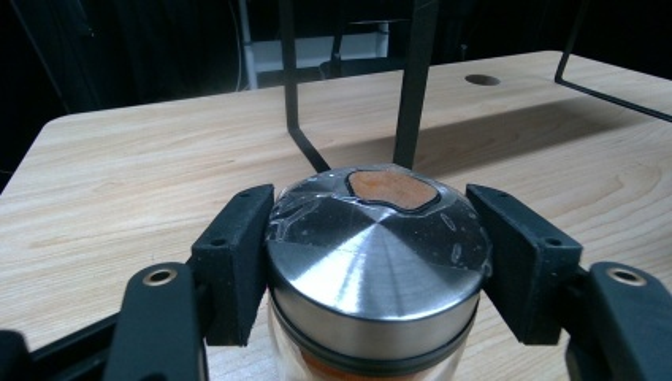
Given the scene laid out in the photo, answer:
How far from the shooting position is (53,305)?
174 mm

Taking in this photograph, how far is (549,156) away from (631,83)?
27.1 centimetres

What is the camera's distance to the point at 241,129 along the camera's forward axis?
0.34 meters

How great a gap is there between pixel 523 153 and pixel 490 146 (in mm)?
25

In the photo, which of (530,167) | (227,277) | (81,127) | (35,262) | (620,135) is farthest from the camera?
(81,127)

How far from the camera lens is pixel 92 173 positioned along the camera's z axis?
10.85 inches

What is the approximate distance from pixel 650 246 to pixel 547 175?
0.07 meters

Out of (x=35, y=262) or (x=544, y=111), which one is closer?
(x=35, y=262)

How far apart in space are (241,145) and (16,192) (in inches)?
6.59

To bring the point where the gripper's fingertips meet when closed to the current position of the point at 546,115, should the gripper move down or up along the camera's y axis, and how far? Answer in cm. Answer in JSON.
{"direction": "up", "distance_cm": 8.3}

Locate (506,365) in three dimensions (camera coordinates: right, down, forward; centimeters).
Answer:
(7.1, 7.3, 14.3)

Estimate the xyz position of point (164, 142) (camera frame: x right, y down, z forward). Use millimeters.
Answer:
(-160, -46, 319)

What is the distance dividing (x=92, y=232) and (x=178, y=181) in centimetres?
6.7

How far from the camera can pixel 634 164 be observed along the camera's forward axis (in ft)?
0.85

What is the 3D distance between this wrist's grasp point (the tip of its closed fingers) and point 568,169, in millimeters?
215

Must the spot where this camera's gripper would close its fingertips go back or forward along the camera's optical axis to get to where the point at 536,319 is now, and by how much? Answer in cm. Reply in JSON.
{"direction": "back", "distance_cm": 4.4}

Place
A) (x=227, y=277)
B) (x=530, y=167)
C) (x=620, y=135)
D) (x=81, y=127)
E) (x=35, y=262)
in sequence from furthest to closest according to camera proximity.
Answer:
(x=81, y=127), (x=620, y=135), (x=530, y=167), (x=35, y=262), (x=227, y=277)

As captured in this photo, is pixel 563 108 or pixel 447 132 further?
pixel 563 108

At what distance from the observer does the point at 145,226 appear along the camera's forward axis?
8.82 inches

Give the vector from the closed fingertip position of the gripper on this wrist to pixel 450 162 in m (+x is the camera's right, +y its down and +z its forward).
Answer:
(0.078, -0.029, 0.150)

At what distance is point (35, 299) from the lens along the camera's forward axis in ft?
0.58

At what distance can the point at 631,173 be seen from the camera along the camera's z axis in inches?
9.76

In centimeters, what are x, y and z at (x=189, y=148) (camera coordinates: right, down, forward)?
(-13.2, -3.8, 31.0)

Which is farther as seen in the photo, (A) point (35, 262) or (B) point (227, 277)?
(A) point (35, 262)

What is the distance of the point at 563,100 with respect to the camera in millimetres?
374

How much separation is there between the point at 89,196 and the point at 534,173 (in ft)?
1.07

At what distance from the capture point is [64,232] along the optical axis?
219 millimetres
